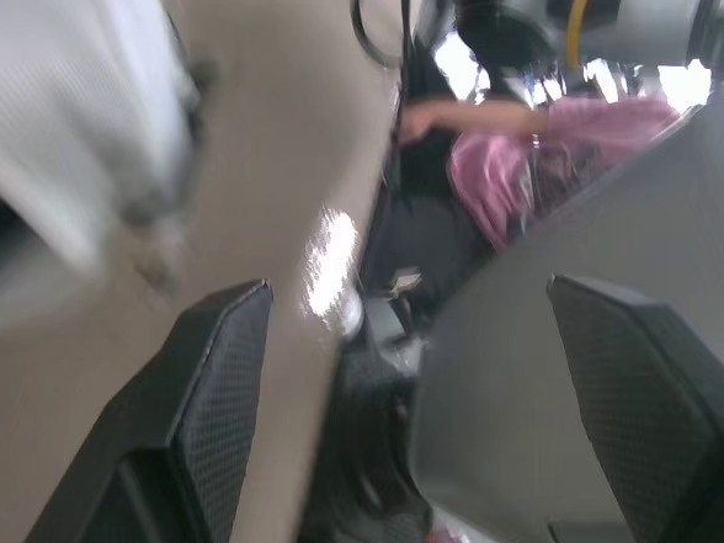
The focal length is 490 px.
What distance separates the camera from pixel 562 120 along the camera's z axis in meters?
0.998

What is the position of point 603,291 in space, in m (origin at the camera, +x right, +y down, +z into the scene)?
(0.044, 0.004, 0.086)

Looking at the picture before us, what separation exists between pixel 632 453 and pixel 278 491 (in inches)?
5.39

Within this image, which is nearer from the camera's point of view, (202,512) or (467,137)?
(202,512)

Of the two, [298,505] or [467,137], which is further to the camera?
[467,137]

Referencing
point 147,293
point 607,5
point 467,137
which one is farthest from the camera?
point 467,137

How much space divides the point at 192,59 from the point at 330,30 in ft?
0.485

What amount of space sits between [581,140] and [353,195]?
0.841 m

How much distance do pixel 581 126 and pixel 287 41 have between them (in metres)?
0.859

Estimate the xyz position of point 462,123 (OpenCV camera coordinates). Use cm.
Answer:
(21.2, -31.2, 101.9)

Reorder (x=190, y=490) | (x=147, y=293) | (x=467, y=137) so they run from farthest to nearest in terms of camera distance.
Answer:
(x=467, y=137) → (x=147, y=293) → (x=190, y=490)

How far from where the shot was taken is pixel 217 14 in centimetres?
25.3

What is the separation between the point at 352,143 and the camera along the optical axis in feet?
1.011

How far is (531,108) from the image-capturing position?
1.024m

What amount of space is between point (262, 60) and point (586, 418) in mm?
249

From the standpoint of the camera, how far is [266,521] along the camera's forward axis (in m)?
0.169

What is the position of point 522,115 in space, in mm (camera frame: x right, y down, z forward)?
(339, -330, 1012)

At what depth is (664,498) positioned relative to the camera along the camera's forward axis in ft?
0.219

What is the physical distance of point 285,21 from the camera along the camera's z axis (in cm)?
29.9

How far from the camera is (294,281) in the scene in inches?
8.87

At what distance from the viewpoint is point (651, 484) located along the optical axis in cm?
6.9

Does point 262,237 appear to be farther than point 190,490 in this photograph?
Yes
